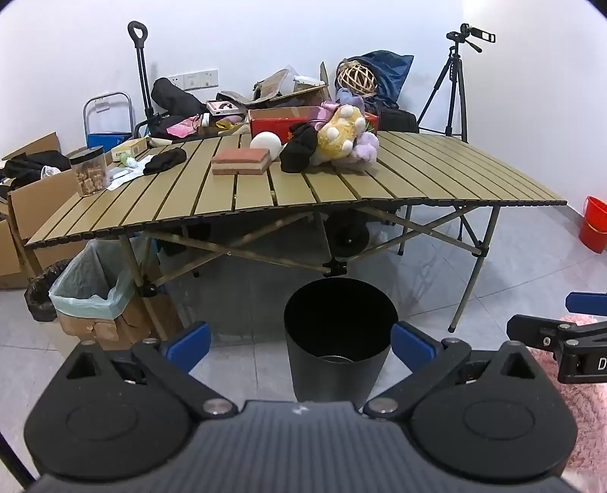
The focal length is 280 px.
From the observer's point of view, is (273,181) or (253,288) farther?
(253,288)

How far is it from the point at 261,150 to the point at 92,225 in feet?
1.12

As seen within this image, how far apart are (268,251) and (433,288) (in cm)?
67.2

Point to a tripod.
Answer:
(452, 95)

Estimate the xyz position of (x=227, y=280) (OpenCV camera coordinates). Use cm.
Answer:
(-27.4, 9.8, 102.4)

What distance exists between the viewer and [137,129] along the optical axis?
82.2cm

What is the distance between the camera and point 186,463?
0.127 ft

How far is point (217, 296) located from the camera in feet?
3.13

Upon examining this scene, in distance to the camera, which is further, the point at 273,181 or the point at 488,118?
the point at 488,118

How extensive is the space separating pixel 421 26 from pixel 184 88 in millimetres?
1344

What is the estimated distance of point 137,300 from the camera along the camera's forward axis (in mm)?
533

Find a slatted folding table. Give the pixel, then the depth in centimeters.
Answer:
[436,178], 50.0 centimeters

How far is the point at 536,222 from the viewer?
1.41 meters

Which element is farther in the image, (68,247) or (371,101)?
(371,101)

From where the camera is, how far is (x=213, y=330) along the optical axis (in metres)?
0.83

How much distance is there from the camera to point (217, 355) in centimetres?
75.2

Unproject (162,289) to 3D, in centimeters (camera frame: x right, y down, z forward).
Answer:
(-37.0, 9.4, 69.1)

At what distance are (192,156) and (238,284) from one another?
51.0 cm

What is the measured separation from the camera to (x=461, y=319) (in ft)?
2.73
